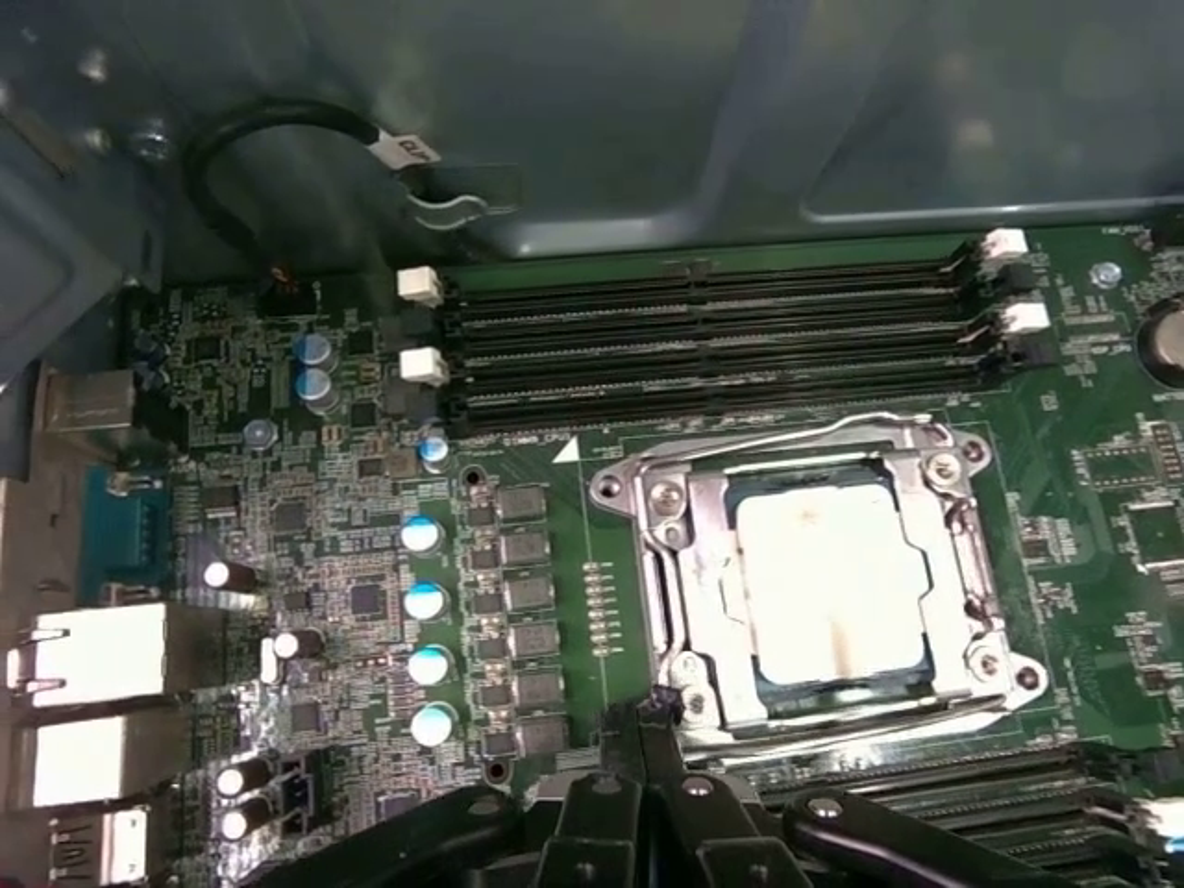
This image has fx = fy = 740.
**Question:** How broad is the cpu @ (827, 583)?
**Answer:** ~0.044 meters

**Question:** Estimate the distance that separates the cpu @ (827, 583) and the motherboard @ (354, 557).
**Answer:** ~0.111 meters

